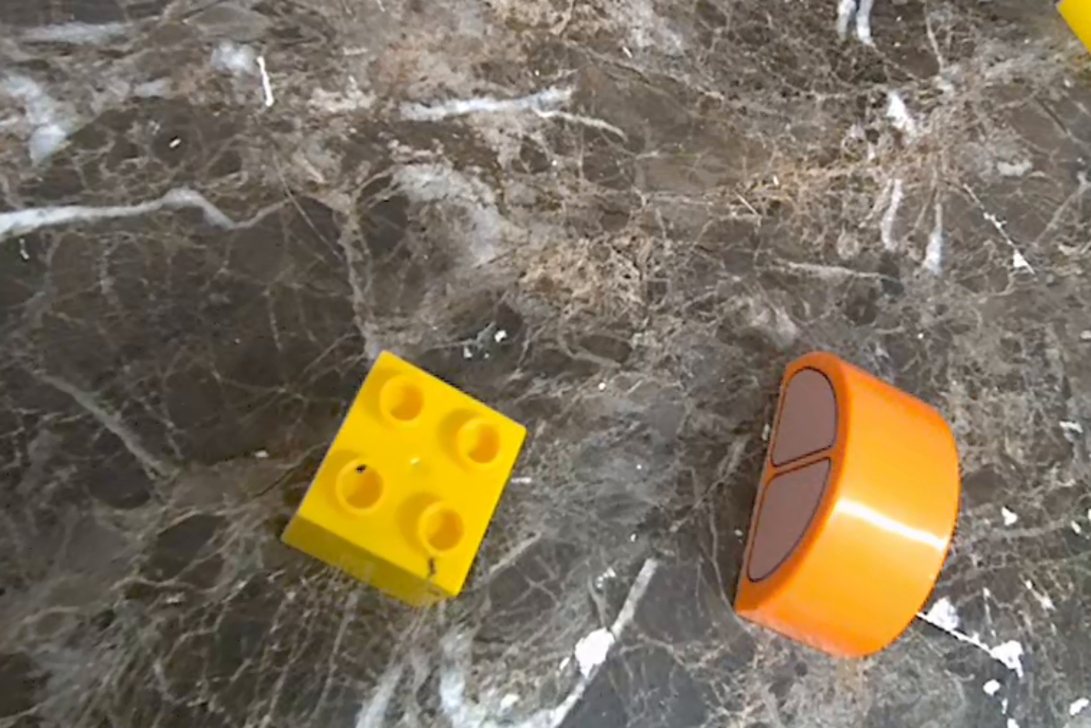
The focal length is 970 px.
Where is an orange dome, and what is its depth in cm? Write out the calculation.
Pixel: (855, 522)
Opposite edges: (758, 488), (954, 534)
Span in the image = sqrt((954 - 758)^2 + (534 - 488)^2) = 201 px
Real span: about 4.6 cm
Distance = focal length * real span / span in the image = 970 * 4.6 / 201 = 22.2 cm
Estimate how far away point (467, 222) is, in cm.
23.8
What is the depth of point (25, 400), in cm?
18.9
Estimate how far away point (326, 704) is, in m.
0.192
